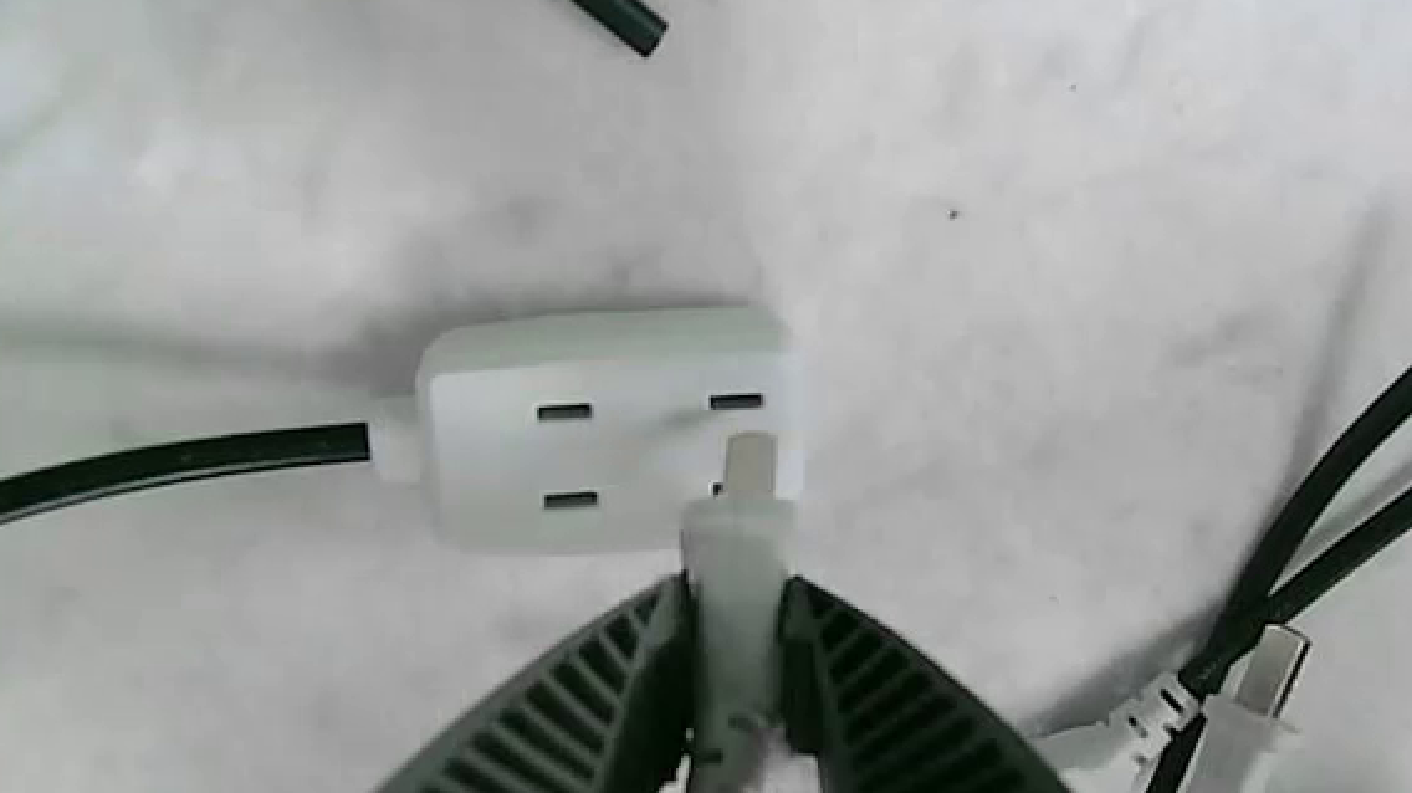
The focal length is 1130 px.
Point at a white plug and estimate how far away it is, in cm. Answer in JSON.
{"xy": [555, 433], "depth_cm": 14.9}
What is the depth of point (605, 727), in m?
0.10
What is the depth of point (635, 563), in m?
0.17
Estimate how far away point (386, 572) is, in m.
0.17
